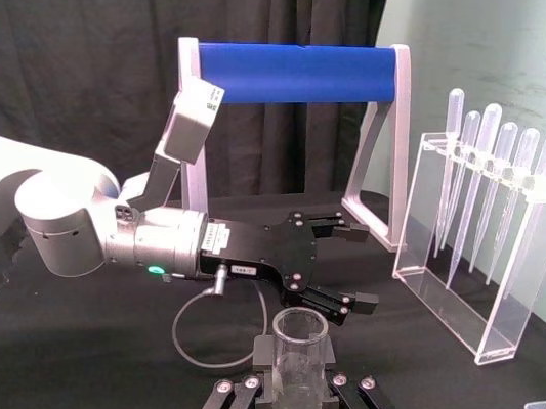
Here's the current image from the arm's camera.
At what distance from the camera does the point at (218, 315) appear?
17.4 in
Guess how far the point at (330, 154) is from the lens.
34.0 in
So how far away from us is the point at (459, 357) in this picture?
15.7 in
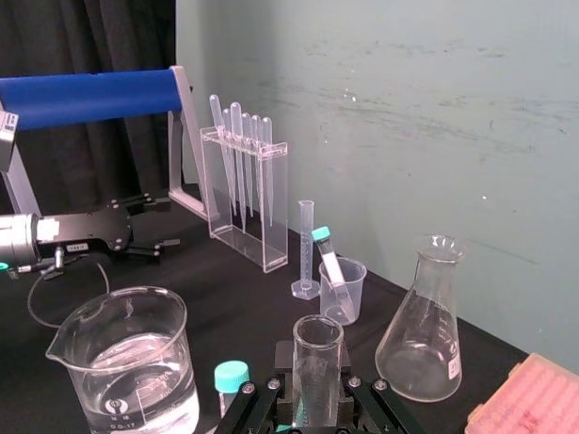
At what distance from the camera does the point at (67, 209) appear?
43.9 in
Guess how far the point at (283, 30) is from the lens.
36.2 in
So how far away from us is the point at (238, 8) in this picture?
40.7 in
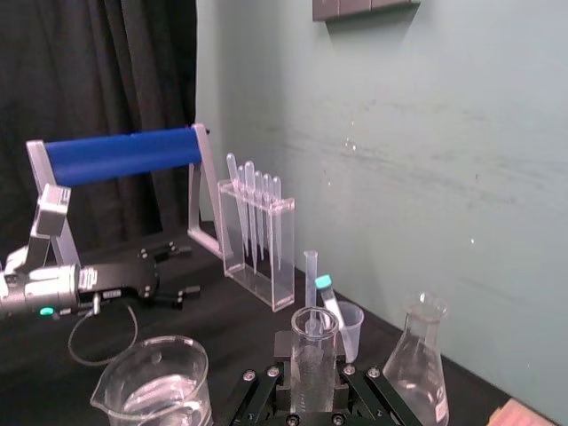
At what distance from the camera does the point at (130, 252) appear?
30.7 in
Guess how far the point at (52, 234) is from the lens.
14.4 in
So how far away from us is the point at (209, 337) in this picture?
20.7 in
